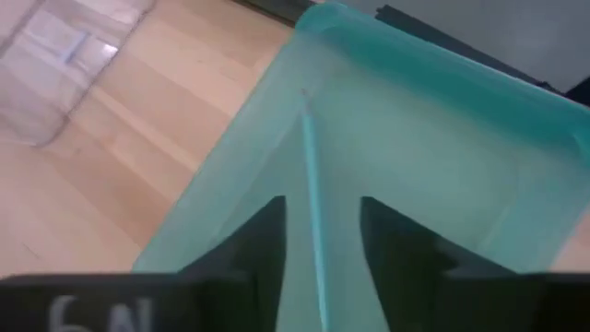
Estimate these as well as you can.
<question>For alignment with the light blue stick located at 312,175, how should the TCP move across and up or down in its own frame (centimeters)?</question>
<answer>To center the light blue stick located at 312,175 on the tool axis, the gripper moves 0.3 centimeters to the right and 3.3 centimeters down.</answer>
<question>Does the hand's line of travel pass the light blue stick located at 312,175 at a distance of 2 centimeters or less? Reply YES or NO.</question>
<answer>NO</answer>
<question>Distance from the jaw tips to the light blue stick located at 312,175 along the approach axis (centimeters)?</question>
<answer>The fingertips would come level with the light blue stick located at 312,175 after a forward move of 11.9 centimeters.</answer>
